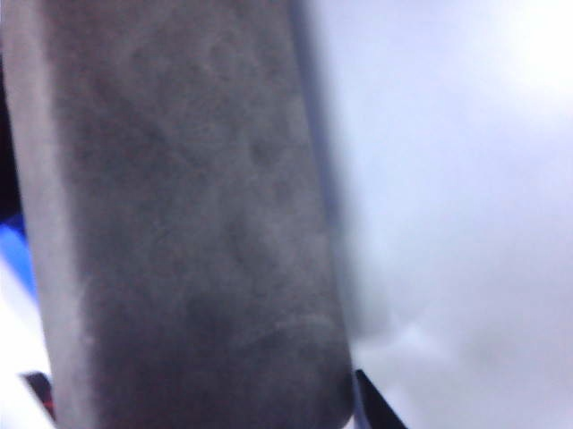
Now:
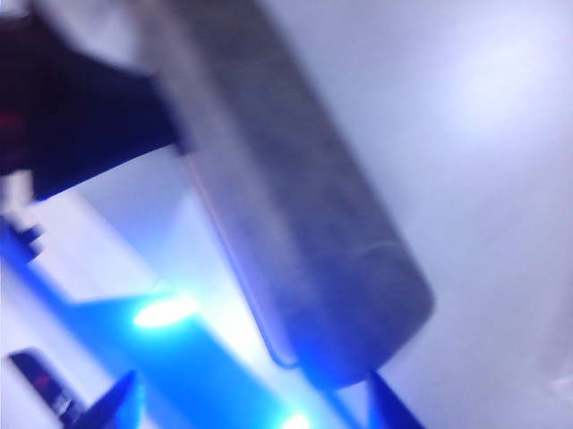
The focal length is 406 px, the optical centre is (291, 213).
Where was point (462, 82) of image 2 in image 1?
[550, 40]
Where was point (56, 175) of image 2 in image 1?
moved
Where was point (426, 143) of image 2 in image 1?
[492, 139]
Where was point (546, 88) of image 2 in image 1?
out of view
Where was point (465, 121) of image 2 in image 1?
[556, 104]
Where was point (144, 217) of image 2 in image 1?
hidden
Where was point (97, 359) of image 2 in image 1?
hidden
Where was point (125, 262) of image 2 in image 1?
hidden
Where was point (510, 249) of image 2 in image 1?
out of view
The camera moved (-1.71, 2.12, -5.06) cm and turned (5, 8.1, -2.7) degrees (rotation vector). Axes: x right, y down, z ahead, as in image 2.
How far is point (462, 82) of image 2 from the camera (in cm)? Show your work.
Same point in image 1: (550, 40)
Lens distortion: small
With the camera's turn undone = (550, 40) rotated by (-5, -8.1, 2.7) degrees = (475, 101)
Parallax in y = 101 − 82 = 19 px
Pixels from centre = 101 − 213 = -112 px
Depth = (focal length × move down − pixels from centre × move ahead) ÷ parallax = (406 × 2.12 − (-112) × (-5.06)) ÷ 19 = (860.72 − 566.72) ÷ 19 = 294 ÷ 19 = 15.5 cm
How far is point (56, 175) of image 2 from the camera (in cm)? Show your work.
Same point in image 1: it moved, so can't triangulate
Depth ≈ 15.5 cm
